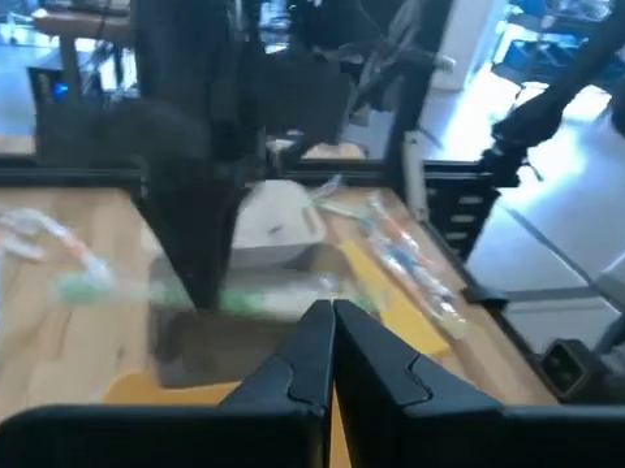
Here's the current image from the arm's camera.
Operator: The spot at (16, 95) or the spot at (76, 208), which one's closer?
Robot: the spot at (76, 208)
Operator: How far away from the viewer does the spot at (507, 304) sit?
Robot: 0.545m
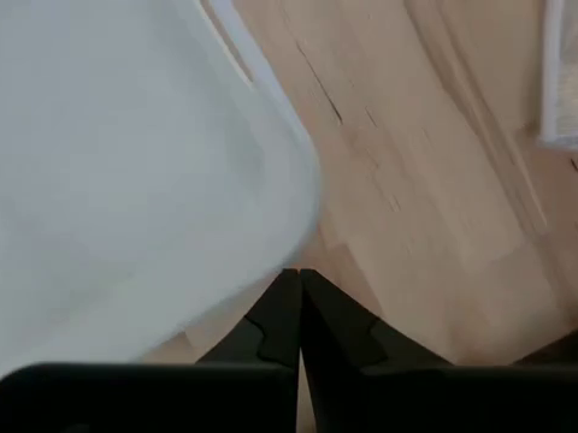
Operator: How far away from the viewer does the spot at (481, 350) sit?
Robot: 0.199m
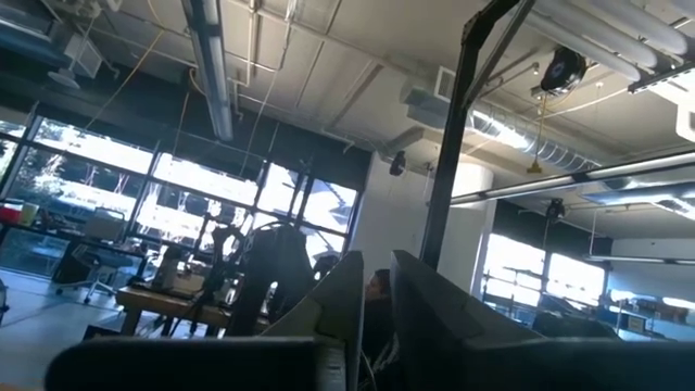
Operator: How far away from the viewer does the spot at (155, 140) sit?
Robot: 4.387m
